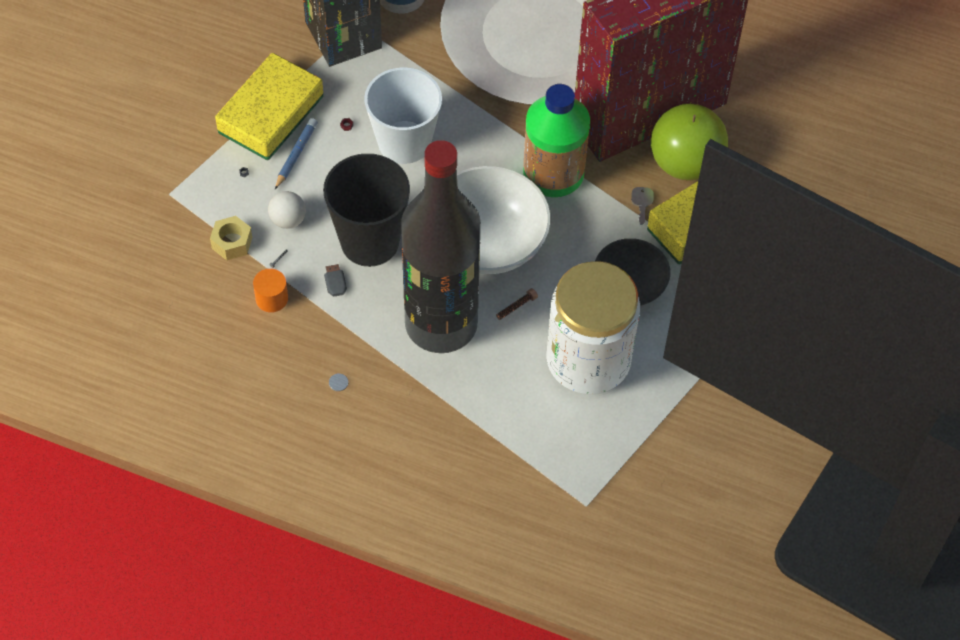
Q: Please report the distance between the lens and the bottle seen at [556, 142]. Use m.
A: 2.01 meters
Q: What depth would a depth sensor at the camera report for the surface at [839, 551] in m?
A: 1.88 meters
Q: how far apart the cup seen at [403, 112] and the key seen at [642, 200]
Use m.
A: 0.28 meters
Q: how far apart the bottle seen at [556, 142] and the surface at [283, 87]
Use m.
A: 0.32 meters
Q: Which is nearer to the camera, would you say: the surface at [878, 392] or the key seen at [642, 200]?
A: the surface at [878, 392]
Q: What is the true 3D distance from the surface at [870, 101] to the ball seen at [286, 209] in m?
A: 0.67 meters
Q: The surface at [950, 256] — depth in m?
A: 2.06 meters
